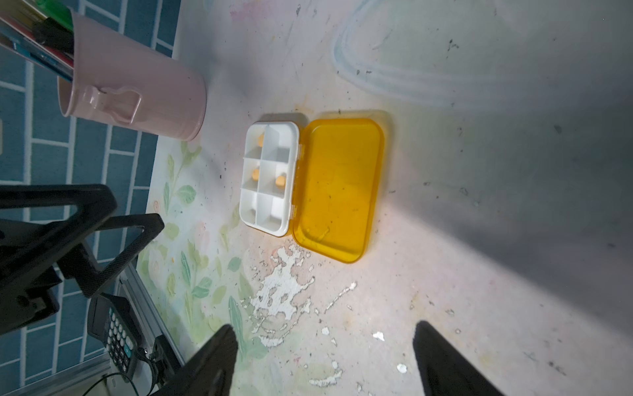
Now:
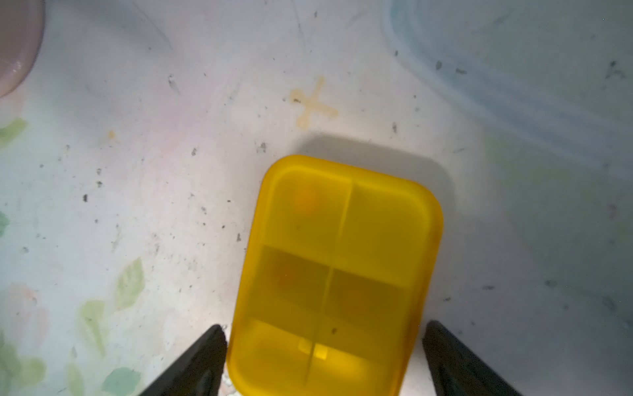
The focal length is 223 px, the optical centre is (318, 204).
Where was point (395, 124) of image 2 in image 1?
[339, 109]
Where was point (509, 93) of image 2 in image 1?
[394, 76]
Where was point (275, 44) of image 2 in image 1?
[286, 84]
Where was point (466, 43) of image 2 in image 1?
[370, 55]
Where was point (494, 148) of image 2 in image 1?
[389, 109]
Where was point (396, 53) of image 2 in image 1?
[337, 72]
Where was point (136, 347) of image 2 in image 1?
[239, 246]
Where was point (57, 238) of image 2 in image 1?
[211, 197]
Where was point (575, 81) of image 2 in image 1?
[430, 57]
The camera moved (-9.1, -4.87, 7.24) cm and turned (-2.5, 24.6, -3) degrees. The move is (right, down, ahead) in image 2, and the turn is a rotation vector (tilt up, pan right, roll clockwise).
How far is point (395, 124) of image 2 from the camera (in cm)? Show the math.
Match in image 1: (339, 109)
Lens distortion: small, but non-square pixels can throw off triangulation
Estimated depth ≈ 10.0 cm
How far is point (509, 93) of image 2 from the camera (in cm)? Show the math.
Match in image 1: (394, 76)
Lens distortion: small, but non-square pixels can throw off triangulation
Estimated depth ≈ 9.2 cm
